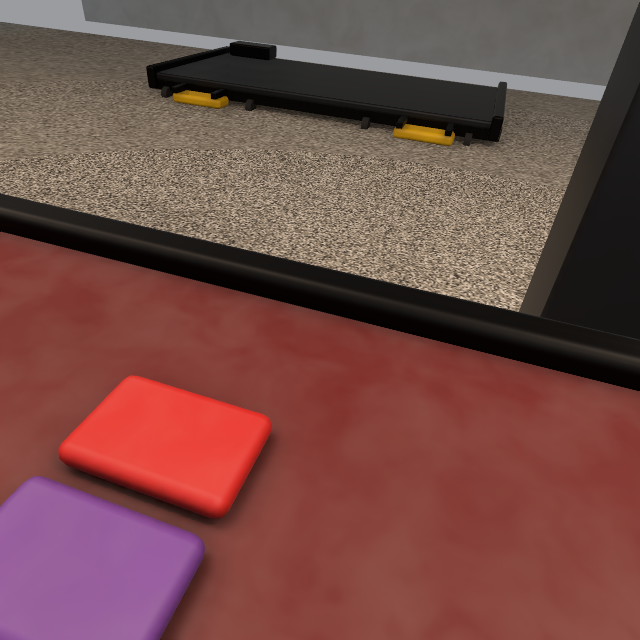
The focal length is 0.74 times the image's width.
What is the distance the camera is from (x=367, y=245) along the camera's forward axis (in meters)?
2.237

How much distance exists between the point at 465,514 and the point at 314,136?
3.628 metres

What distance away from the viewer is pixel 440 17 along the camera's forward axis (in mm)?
6217

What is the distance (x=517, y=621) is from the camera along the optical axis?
0.622ft

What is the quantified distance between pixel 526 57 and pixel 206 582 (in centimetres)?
742.3

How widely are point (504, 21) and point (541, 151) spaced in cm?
352.1

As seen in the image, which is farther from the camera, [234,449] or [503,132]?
[503,132]

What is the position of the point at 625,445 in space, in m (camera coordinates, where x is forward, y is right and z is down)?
(0.265, 0.169, 0.070)

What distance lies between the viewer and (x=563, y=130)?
4.160 m

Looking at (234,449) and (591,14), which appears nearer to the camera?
(234,449)

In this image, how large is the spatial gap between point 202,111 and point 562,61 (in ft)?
15.887

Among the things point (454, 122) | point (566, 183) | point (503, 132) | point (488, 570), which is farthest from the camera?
point (503, 132)

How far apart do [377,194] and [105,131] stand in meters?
2.000

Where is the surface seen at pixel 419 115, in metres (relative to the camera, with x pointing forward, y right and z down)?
(3.645, 0.758, -1.557)

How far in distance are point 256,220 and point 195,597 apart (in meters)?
2.279

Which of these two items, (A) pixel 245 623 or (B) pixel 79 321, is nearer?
(A) pixel 245 623

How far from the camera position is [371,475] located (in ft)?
0.784

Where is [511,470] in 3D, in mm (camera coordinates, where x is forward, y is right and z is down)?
(247, 99, 78)

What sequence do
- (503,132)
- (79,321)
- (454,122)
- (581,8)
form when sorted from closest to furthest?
(79,321) < (454,122) < (503,132) < (581,8)

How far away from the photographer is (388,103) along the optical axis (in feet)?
12.352

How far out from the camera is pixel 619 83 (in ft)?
2.699

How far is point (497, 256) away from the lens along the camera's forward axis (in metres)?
2.234

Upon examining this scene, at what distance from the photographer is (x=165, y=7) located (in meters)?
7.247
